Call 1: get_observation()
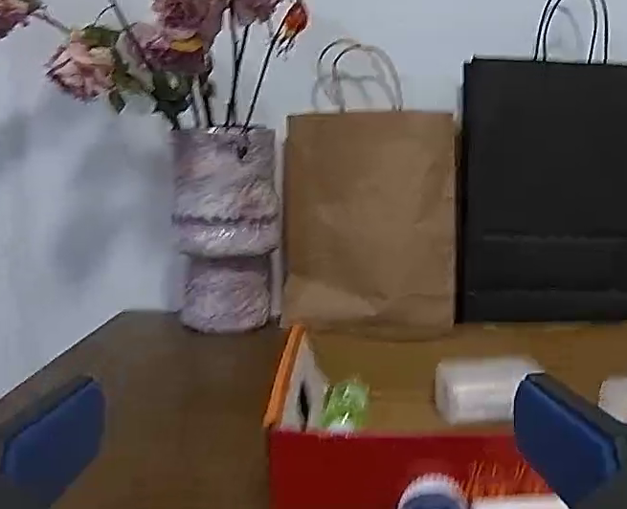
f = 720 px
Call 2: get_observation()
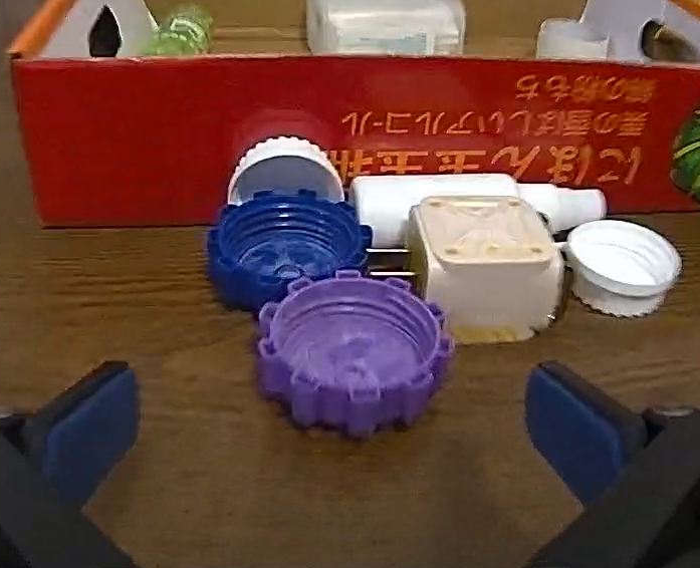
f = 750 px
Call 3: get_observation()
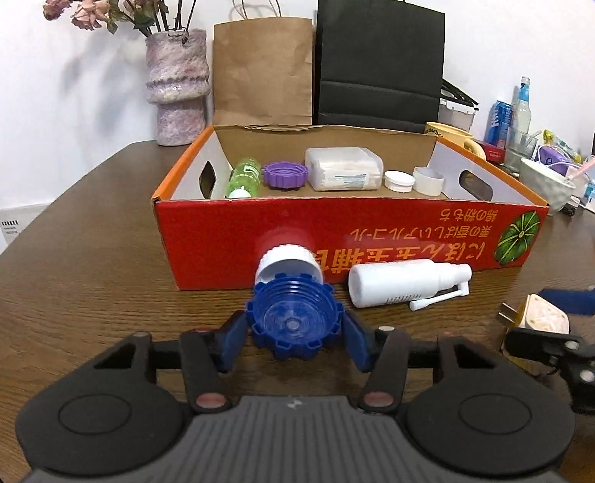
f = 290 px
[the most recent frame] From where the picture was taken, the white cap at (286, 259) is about 16.4 centimetres away.
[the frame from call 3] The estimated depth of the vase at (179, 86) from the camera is 44.5 centimetres.
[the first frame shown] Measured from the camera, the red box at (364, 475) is 40.9 centimetres away.
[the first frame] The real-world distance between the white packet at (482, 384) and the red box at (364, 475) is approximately 19.3 centimetres.
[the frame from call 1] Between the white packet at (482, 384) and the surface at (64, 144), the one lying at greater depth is the surface at (64, 144).
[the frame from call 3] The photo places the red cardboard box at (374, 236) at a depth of 18.0 centimetres.
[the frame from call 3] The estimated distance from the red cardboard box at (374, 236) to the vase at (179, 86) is 47.4 centimetres.
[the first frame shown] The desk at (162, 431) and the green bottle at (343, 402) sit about 14.9 centimetres from each other.
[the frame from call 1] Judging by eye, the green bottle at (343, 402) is 54.8 centimetres from the camera.
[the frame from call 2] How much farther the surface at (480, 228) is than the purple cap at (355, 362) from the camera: 3.4 centimetres.
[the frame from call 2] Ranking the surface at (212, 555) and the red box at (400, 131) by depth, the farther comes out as the red box at (400, 131).
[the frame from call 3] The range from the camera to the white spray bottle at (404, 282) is 17.0 centimetres.
